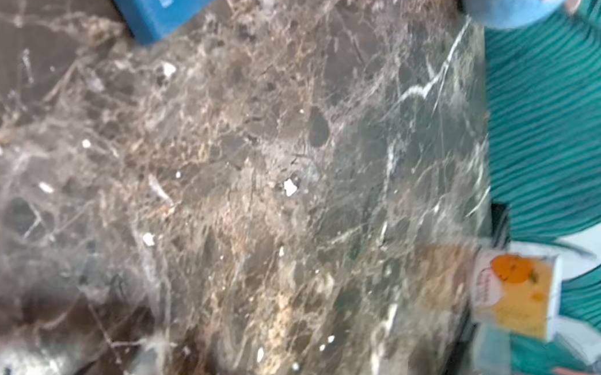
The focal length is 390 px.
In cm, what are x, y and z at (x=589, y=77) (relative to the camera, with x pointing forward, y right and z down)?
(43.2, 27.7, -10.0)

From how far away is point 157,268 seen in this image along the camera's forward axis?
0.106 meters

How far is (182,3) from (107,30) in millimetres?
19

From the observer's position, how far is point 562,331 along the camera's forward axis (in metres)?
0.572

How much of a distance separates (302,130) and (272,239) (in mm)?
44

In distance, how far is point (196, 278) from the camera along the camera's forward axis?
11.8cm

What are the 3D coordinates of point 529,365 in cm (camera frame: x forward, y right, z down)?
(62.6, 32.8, 24.5)

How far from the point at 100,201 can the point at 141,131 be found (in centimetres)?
2.1

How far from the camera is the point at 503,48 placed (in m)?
0.457

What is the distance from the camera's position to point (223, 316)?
12.9 cm

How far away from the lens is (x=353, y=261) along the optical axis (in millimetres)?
207

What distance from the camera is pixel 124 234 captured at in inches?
3.80

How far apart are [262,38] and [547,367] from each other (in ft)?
2.161

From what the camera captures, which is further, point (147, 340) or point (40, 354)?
point (147, 340)

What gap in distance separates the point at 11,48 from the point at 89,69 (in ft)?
0.055

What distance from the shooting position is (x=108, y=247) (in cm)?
9.3

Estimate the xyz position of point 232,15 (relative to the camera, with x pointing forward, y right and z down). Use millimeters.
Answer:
(125, -23, -52)

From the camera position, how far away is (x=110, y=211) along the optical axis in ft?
0.305

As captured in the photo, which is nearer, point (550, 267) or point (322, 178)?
point (322, 178)

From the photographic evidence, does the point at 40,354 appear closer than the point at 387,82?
Yes

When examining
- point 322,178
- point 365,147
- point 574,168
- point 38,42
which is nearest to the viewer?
point 38,42

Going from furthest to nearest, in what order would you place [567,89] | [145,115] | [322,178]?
[567,89] > [322,178] > [145,115]

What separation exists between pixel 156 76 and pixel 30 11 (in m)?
0.033
